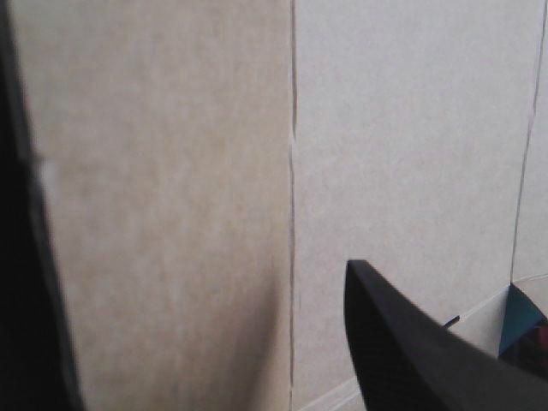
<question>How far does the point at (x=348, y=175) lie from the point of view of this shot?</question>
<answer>about 6.1 in</answer>
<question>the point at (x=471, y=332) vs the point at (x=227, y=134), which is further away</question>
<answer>the point at (x=471, y=332)</answer>
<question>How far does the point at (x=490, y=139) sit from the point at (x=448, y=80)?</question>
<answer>about 2.1 in</answer>
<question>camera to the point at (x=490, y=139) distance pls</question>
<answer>about 8.6 in</answer>
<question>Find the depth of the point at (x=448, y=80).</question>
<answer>about 7.2 in</answer>
